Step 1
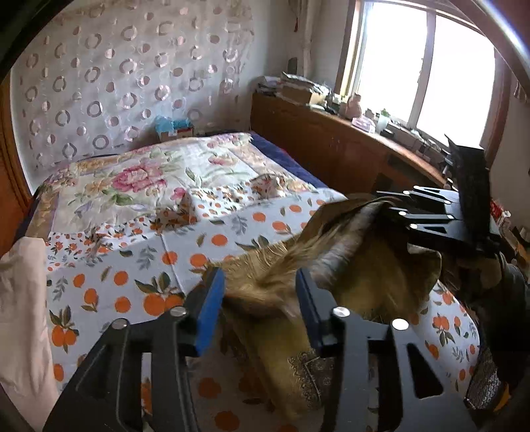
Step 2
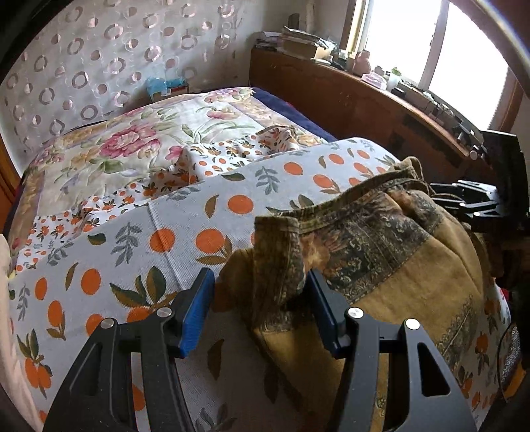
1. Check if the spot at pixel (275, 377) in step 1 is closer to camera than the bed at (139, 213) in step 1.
yes
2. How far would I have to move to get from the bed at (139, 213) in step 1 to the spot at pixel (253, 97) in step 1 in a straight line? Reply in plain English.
I get 177.5 cm.
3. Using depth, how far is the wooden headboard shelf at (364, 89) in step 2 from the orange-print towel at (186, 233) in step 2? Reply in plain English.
~136.7 cm
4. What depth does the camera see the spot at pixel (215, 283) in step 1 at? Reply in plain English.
Roughly 10.3 cm from the viewpoint.
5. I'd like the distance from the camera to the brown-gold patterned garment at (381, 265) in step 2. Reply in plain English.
That's 11.9 cm.
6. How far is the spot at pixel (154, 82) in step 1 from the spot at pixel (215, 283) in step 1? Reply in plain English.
Straight line: 188.2 cm.
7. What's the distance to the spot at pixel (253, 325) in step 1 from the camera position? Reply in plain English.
It's roughly 15.8 cm from the lens.
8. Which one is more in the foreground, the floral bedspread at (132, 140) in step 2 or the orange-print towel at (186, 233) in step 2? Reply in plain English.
It looks like the orange-print towel is nearer.
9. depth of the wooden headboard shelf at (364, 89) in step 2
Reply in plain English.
The depth is 95.8 cm.
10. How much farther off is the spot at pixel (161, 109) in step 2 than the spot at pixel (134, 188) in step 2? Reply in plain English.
30.5 cm, approximately.
